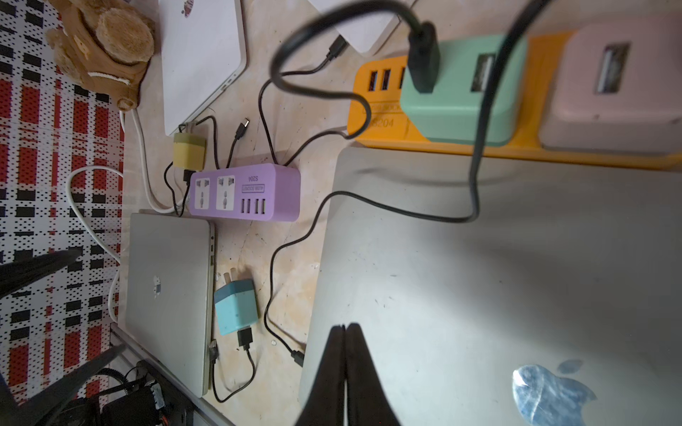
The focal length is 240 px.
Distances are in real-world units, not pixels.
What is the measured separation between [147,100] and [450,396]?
25.44 inches

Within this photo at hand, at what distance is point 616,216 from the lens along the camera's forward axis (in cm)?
10.6

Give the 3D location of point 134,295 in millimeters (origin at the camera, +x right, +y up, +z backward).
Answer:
(-389, -150, -444)

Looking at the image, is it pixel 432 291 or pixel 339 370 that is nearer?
pixel 339 370

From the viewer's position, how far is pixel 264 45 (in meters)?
0.273

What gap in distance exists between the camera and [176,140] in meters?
0.333

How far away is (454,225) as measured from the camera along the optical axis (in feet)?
0.469

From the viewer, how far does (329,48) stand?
20.6cm

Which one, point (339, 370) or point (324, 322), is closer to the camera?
point (339, 370)

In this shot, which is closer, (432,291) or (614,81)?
(614,81)

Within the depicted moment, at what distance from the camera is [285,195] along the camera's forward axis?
21.9cm

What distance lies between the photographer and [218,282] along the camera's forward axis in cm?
31.0

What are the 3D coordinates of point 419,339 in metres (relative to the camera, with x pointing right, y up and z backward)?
(0.049, -0.077, -0.151)

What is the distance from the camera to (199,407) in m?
0.320

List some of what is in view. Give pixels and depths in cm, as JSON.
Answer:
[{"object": "yellow charger", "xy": [189, 154], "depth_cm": 32.5}]

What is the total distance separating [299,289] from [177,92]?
0.351 m

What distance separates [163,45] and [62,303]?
53.5 cm

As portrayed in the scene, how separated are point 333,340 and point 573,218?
123 mm
